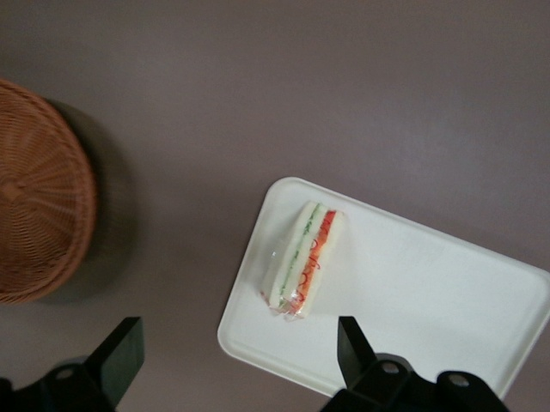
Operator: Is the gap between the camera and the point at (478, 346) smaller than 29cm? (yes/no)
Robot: no
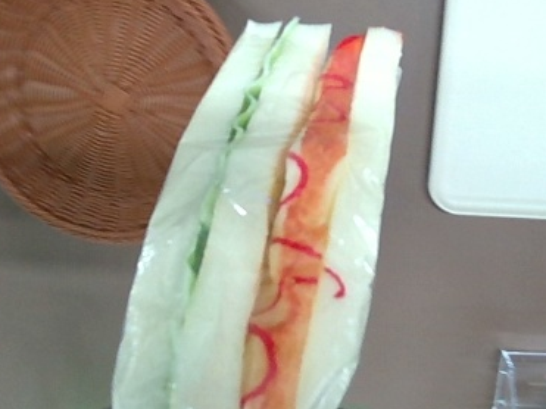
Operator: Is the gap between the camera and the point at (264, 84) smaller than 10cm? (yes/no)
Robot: no
